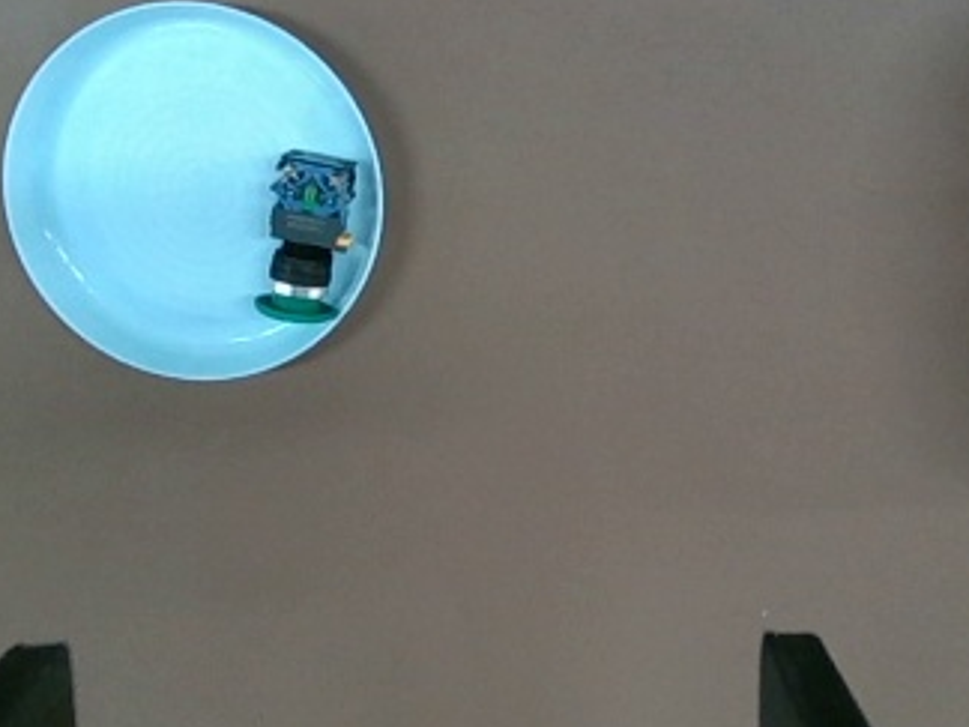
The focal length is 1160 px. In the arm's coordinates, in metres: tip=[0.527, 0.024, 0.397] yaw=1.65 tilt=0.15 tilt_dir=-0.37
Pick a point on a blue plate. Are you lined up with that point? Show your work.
Blue plate: pixel (151, 133)
Going straight down, the gripper lands at: (530, 162)
Gap right in the image ≈ -0.184 m
Gap up in the image ≈ 0.017 m
Image right, in the arm's axes = (cos(yaw), sin(yaw)) = (cos(1.65), sin(1.65)) = (-0.079, 0.997)
Image up, in the arm's axes = (-sin(yaw), cos(yaw)) = (-0.997, -0.079)
Move = gap right * image right + gap up * image up = -0.184 * (-0.079, 0.997) + 0.017 * (-0.997, -0.079) = (-0.002, -0.185) m
Target = tip + move = (0.527, 0.024) + (-0.002, -0.185) = (0.525, -0.161) m
Length of the move = sqrt((-0.002)^2 + (-0.185)^2) = 0.185 m
Lined up (within 0.02 m)? 0.185 >= 0.02, so no
